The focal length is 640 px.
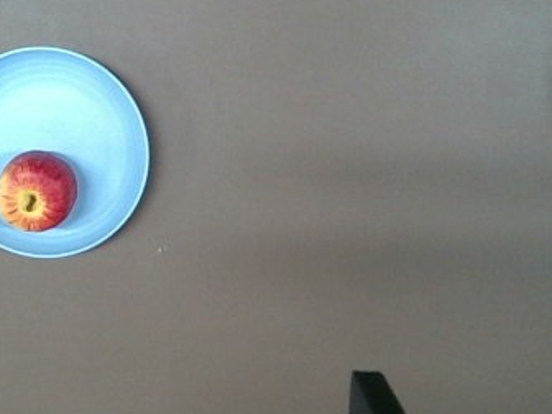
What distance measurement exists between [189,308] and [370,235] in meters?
0.194

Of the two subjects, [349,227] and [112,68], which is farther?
[349,227]

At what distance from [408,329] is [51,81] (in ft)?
1.411

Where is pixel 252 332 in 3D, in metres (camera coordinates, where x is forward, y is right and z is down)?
(0.654, -0.026, 0.126)

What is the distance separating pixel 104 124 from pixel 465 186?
1.174ft

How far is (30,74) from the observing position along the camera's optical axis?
57.1 centimetres

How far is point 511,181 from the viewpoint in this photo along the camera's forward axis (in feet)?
2.144

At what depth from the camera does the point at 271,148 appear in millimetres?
621

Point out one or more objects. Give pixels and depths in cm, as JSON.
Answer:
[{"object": "pale blue plate", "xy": [69, 102], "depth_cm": 58.4}, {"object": "red apple", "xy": [36, 189], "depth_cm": 54.2}]

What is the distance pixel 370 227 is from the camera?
2.121 ft

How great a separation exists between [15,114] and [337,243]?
338 mm

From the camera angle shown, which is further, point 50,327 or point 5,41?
point 50,327

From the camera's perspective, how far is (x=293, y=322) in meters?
0.657

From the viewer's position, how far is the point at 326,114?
620 mm

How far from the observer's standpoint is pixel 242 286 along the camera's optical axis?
2.112 feet

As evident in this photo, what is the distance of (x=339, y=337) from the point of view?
0.665 metres

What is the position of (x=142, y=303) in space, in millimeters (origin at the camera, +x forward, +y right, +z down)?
(636, -135, 96)

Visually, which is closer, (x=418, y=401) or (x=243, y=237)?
(x=243, y=237)
